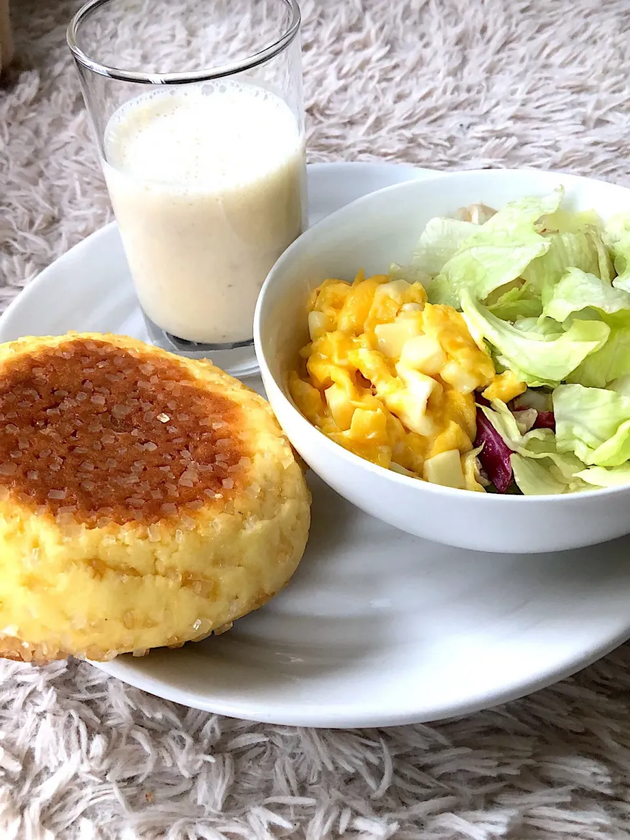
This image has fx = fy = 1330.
Grasp planning: width of the scrambled egg @ x=395, y=378 in millimeters? No need to be exact.
51
Grasp planning: width of the milky white beverage in millimeters? No need to be exact.
61
Please tell me the depth of the scrambled egg @ x=395, y=378 as seen from the camera. I need it in millimeters. No need to be exact.
380
